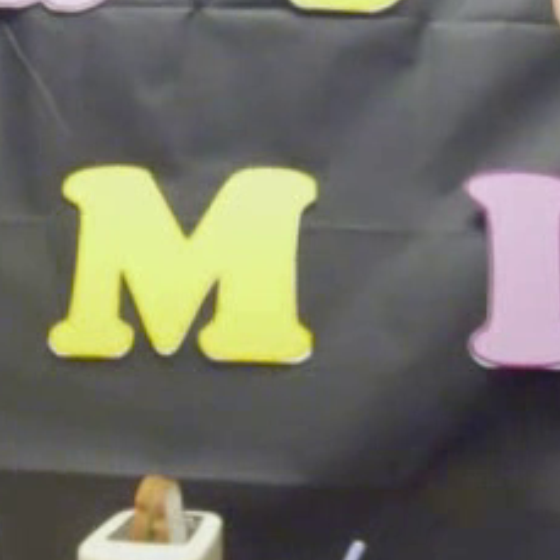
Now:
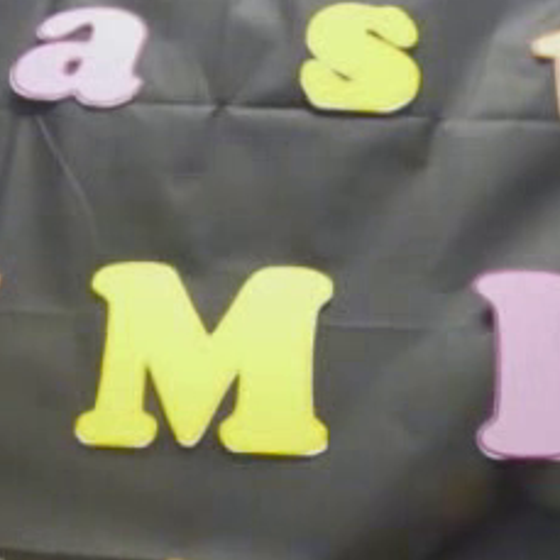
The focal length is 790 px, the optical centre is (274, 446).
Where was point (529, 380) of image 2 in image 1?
[523, 287]
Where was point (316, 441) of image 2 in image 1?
[300, 347]
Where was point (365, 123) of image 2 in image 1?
[350, 23]
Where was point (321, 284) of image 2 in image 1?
[304, 186]
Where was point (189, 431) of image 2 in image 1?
[167, 339]
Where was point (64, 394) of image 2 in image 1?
[36, 305]
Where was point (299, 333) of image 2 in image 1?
[282, 236]
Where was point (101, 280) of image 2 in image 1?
[73, 185]
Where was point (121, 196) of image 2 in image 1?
[92, 101]
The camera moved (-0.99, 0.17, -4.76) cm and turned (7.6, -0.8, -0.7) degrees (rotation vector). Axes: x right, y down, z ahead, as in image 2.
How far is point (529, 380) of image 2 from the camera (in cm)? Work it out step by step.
In image 1: (523, 287)
Lens distortion: too large to triangulate
Estimated depth: about 106.5 cm
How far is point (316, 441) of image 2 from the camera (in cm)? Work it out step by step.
In image 1: (300, 347)
Lens distortion: too large to triangulate
Estimated depth: about 107.3 cm
